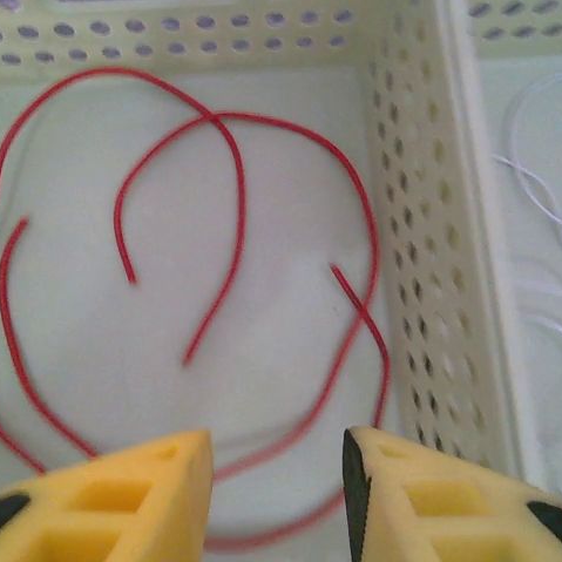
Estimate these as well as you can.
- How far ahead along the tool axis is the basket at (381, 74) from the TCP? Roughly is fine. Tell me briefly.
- The basket is 153 mm ahead.
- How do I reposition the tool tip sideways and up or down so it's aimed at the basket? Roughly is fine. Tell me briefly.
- It needs 47 mm to the right and 66 mm up.
